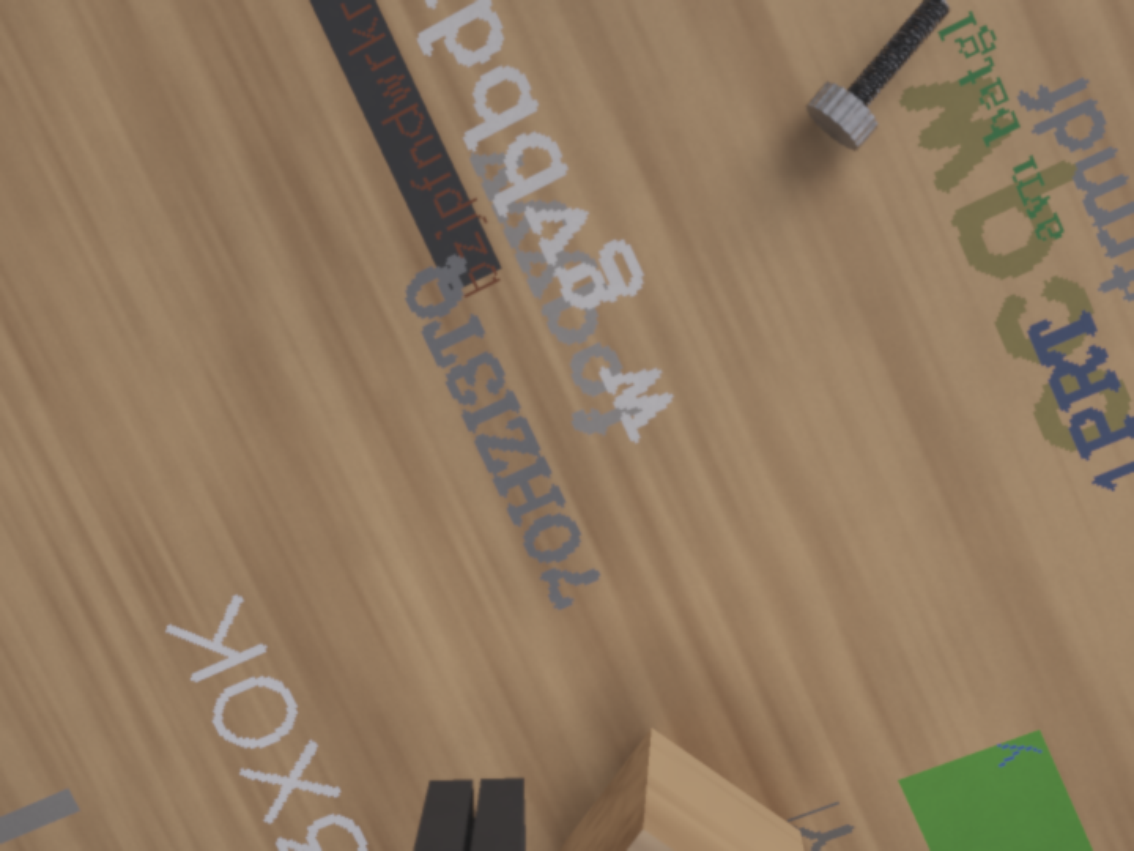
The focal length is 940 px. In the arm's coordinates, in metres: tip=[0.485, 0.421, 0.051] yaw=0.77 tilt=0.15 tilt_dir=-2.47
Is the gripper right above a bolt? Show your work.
Bolt: at (884, 66)
Spot straight below the gripper: (531, 702)
Gap right in the image ≈ 0.052 m
Gap up in the image ≈ 0.096 m
Image right, in the arm's axes = (cos(yaw), sin(yaw)) = (cos(0.77), sin(0.77)) = (0.718, 0.696)
Image up, in the arm's axes = (-sin(yaw), cos(yaw)) = (-0.696, 0.718)
Move = gap right × image right + gap up × image up = 0.052 × (0.718, 0.696) + 0.096 × (-0.696, 0.718) = (-0.029, 0.105) m
New position = tip + move = (0.485, 0.421) + (-0.029, 0.105) = (0.456, 0.526) m
Length of the move = √((-0.029)² + 0.105²) = 0.109 m
Lined up (within 0.02 m)? 0.109 ≥ 0.02, so no
